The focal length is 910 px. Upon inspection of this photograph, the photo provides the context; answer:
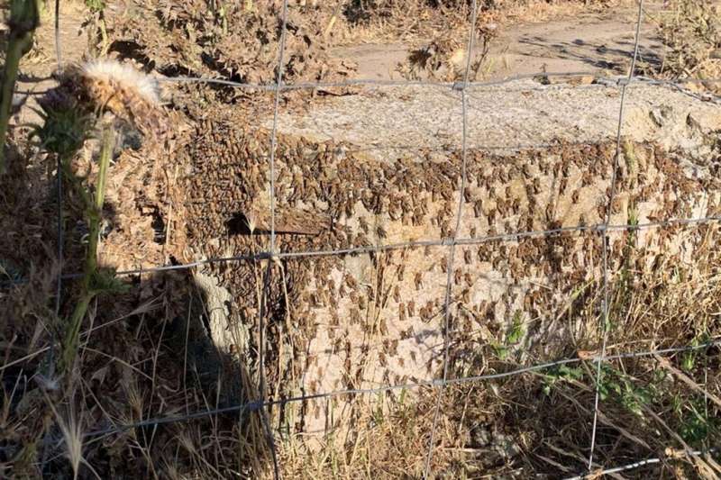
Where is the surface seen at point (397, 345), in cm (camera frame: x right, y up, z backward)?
(12, -35, -302)

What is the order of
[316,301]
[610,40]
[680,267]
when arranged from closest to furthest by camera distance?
[316,301] → [680,267] → [610,40]

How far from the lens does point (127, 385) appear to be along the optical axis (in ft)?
9.26

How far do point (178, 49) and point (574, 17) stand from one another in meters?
7.77

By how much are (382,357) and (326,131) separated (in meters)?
0.82

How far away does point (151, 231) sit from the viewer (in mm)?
3096

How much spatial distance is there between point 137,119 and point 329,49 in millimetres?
1947

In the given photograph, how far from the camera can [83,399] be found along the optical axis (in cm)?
267

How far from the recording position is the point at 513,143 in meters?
3.24

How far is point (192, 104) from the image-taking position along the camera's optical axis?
3273 mm

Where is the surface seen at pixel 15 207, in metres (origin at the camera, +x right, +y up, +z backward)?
(-1.14, 0.11, -3.02)

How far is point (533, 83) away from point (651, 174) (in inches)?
39.9

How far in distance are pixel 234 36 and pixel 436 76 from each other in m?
1.35

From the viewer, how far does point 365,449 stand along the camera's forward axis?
288 centimetres

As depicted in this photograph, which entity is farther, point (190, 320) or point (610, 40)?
point (610, 40)

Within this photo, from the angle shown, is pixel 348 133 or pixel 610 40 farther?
pixel 610 40

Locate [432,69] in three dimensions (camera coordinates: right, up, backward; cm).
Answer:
(36, 85, -452)

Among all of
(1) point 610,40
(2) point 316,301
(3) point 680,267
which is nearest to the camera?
(2) point 316,301

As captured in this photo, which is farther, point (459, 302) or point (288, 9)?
point (288, 9)

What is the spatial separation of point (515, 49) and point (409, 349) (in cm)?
596

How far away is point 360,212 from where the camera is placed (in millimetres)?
2916

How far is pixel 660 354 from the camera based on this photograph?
322 centimetres

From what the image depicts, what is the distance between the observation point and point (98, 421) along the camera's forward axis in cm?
287
